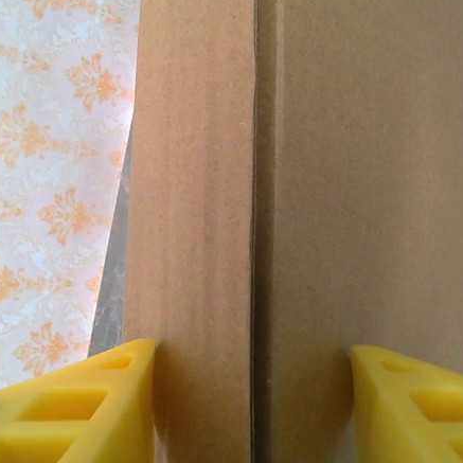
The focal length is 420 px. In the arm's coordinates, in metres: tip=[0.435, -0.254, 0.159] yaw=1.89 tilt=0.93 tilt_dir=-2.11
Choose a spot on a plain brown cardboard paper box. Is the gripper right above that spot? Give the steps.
Plain brown cardboard paper box: at (373, 246)
Where the gripper would land: (256, 363)
Offset right in the image: about 0.019 m
Offset up in the image: about 0.026 m
Image right, in the arm's axes = (cos(yaw), sin(yaw)) = (cos(1.89), sin(1.89)) = (-0.314, 0.949)
Image up, in the arm's axes = (-sin(yaw), cos(yaw)) = (-0.949, -0.314)
Move = offset right * image right + offset up * image up = 0.019 * (-0.314, 0.949) + 0.026 * (-0.949, -0.314) = (-0.031, 0.010) m
Target = tip + move = (0.435, -0.254) + (-0.031, 0.010) = (0.404, -0.244) m
Distance to move = sqrt((-0.031)^2 + 0.010^2) = 0.033 m
Lined up (within 0.02 m)? 0.033 >= 0.02, so no
